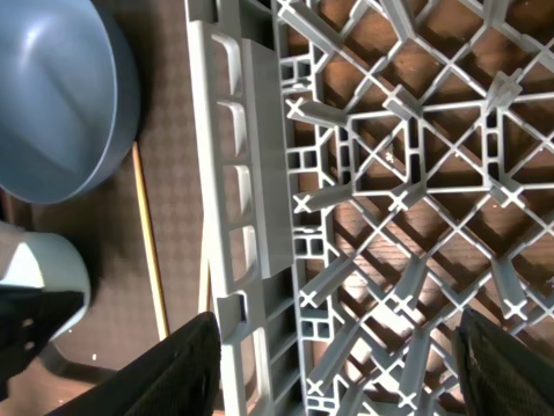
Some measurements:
Q1. In the gripper's frame of reference, is the blue dish at <39, 96> up or down from the jaws' axis, and how much?
A1. up by 1.5 centimeters

Q2. does the gripper need to shift left to line up with the bowl at <39, 271>
(Y/N)
A2. Y

Q3. Compute the distance along the gripper's forward axis from the finger tips to the blue dish at <39, 96>.
A3. 31.7 centimeters

Q4. Which way, and how far, should the hand shift sideways to be centered on the blue dish at <39, 96>?
A4. left by 29.9 centimeters

Q5. How much does the wrist need to advance for the fingertips to be even with the bowl at <39, 271>?
A5. 20.6 centimeters

